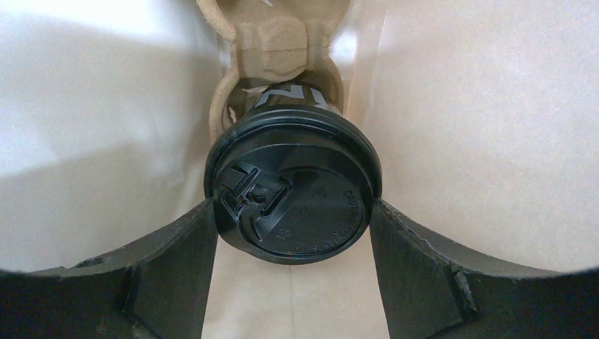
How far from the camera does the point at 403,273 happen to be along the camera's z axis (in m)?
0.10

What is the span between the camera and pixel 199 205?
131 millimetres

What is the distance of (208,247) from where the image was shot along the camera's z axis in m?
0.12

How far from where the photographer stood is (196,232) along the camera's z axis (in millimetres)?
110

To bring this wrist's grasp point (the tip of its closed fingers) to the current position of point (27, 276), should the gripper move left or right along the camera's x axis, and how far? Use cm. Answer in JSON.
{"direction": "left", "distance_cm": 3.6}

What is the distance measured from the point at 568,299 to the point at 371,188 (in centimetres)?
9.8

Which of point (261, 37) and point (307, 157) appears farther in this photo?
point (261, 37)

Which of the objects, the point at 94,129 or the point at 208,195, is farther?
the point at 94,129

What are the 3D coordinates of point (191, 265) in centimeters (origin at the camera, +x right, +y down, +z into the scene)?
(-3.7, 3.3, 10.6)

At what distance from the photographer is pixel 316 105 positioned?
16.2cm

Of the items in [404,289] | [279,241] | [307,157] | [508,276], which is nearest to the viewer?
[508,276]

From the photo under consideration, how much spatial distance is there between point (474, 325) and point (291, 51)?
18.5 centimetres

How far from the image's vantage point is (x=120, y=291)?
0.209 feet

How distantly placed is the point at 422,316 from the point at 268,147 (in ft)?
0.26

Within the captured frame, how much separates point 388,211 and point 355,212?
0.02m

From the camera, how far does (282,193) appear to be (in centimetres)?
13.7

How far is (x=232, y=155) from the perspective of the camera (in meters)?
0.13

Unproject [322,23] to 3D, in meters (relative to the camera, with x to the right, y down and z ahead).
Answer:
(0.016, -0.097, 0.200)

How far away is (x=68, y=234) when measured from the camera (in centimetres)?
23.0

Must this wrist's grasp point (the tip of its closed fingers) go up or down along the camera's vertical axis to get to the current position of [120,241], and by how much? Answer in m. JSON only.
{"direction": "down", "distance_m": 0.044}

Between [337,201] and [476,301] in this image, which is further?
[337,201]

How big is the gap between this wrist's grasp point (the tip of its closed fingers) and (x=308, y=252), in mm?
27

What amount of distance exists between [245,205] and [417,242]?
0.248ft

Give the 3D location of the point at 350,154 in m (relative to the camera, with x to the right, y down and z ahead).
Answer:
(0.023, -0.007, 0.133)

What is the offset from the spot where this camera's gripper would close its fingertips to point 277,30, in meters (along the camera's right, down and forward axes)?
(-0.011, -0.107, 0.046)

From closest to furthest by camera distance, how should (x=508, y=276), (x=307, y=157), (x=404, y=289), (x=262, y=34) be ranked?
(x=508, y=276) → (x=404, y=289) → (x=307, y=157) → (x=262, y=34)
